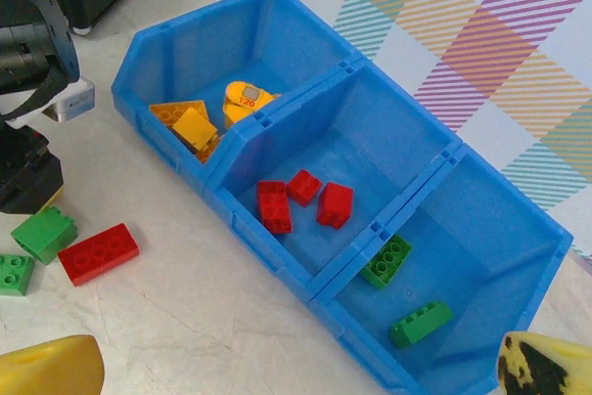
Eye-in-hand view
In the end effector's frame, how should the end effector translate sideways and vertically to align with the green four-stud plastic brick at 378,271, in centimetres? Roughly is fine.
right: 9 centimetres, down: 19 centimetres
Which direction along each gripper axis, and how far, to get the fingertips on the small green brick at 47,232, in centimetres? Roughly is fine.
left: 23 centimetres, down: 11 centimetres, forward: 24 centimetres
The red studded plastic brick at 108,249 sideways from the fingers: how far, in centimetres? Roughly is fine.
left: 18 centimetres
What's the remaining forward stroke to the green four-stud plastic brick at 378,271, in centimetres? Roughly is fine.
29 centimetres
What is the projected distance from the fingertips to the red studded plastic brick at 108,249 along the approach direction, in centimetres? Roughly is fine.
25 centimetres
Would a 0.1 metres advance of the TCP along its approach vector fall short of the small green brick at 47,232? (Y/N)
Y
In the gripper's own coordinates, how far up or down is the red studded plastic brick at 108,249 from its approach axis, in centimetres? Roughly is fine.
down: 13 centimetres
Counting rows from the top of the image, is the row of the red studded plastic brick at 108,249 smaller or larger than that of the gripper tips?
smaller
